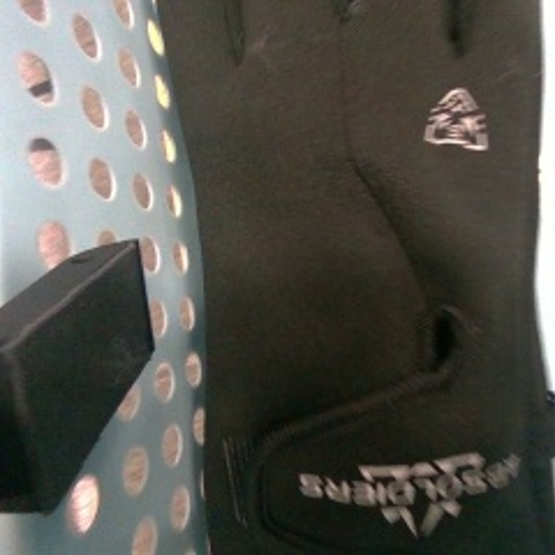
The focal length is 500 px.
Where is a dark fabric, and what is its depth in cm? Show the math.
Location: (378, 456)
Endpoints: (207, 282), (533, 270)
Apparent size = √((533 - 207)² + (282 - 270)²) = 326 px
Real size ≈ 7.6 cm
Distance = focal length × real size / apparent size = 500 × 7.6 / 326 = 11.7 cm
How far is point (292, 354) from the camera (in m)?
0.112
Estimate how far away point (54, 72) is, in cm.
9.0
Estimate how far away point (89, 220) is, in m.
0.095
